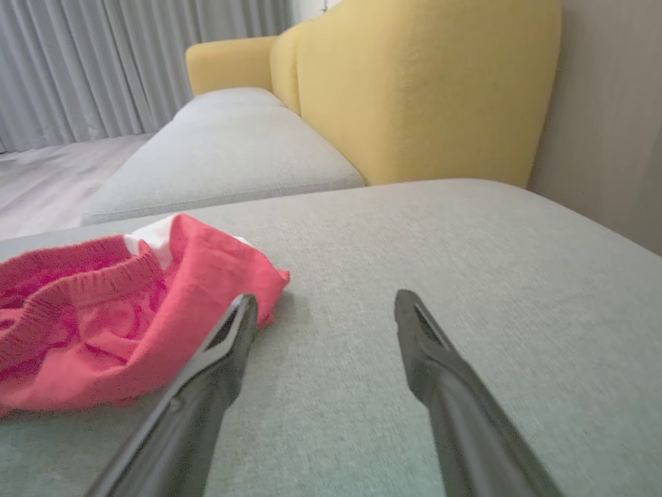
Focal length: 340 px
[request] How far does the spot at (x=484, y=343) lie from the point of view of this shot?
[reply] 219 mm
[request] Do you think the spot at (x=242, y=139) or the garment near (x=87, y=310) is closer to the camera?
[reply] the garment near (x=87, y=310)
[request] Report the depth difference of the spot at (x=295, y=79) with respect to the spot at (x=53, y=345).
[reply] 1446 mm
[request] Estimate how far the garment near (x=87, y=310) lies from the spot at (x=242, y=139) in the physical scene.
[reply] 765 mm
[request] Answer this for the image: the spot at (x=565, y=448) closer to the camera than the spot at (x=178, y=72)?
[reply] yes
